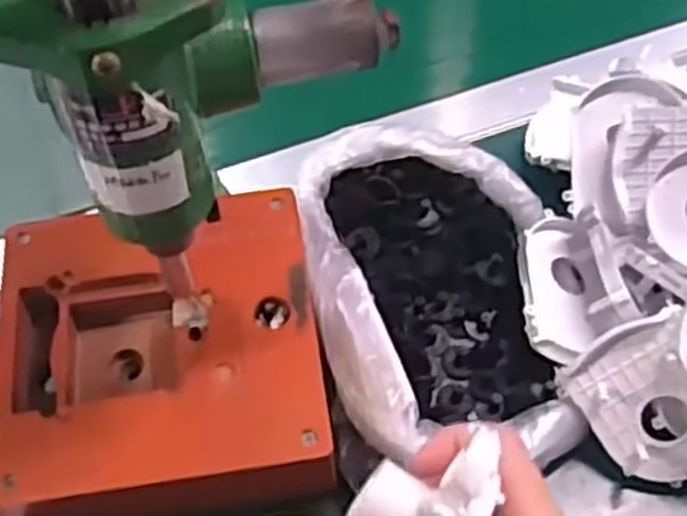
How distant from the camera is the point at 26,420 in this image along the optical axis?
41.3 centimetres

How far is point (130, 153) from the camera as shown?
306mm

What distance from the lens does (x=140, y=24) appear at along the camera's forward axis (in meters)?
0.27

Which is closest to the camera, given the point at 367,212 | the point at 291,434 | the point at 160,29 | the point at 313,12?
the point at 160,29

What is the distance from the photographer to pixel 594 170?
0.51 m

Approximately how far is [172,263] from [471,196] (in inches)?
8.17

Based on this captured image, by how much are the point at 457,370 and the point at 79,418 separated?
0.659 ft

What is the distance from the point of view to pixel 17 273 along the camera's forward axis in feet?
1.49

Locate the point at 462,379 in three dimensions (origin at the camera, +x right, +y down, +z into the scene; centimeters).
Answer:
(6.4, 6.5, 49.6)

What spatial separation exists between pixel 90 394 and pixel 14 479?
2.73 inches

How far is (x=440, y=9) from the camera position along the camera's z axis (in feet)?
3.72

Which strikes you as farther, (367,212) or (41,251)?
(367,212)

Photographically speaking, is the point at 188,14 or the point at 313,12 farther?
the point at 313,12

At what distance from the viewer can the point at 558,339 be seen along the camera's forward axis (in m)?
0.47

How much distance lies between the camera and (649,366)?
17.41 inches

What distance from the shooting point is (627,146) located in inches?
19.82

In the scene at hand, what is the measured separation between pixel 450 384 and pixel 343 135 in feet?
0.49

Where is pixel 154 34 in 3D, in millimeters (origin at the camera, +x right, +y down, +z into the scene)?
(-57, -67, 276)

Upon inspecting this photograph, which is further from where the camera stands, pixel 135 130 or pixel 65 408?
pixel 65 408

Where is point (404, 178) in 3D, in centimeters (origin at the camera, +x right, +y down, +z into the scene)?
(3.5, -4.5, 52.2)

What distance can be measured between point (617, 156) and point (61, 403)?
0.32m

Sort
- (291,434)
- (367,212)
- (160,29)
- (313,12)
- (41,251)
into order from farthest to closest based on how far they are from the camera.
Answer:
(367,212) → (41,251) → (291,434) → (313,12) → (160,29)

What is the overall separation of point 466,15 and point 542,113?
59.5 cm
